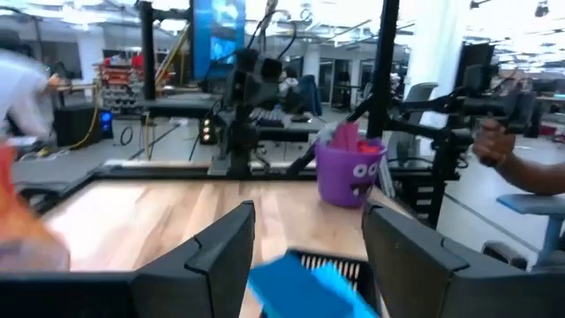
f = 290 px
How far ahead along the tool axis is the black basket at (354,268) from the TCP? about 19.1 cm
Looking at the image, how far left or right of the fingertips is the black basket at (354,268)? 7.5 cm right
Project the fingertip-to-blue sponge at (293,295) vector onto the approach axis: how long is it? about 11.1 cm
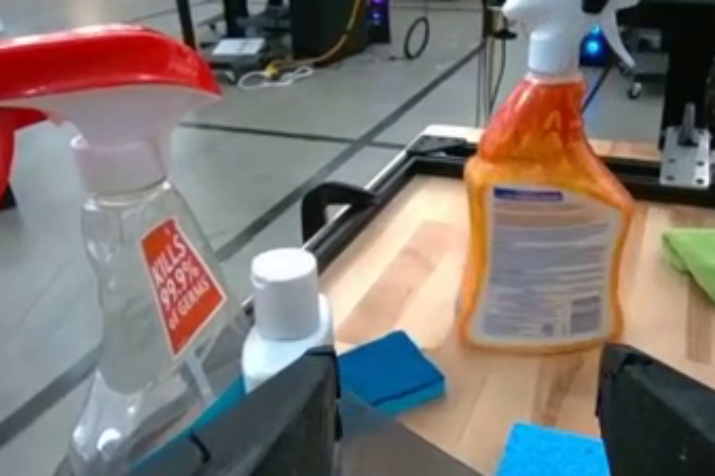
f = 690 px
How far ahead along the tool axis is the small white bottle at (292,318) from the TCP? about 13.5 cm
Looking at the image, how far left or right of the fingertips is the small white bottle at (292,318)? 5.4 cm left
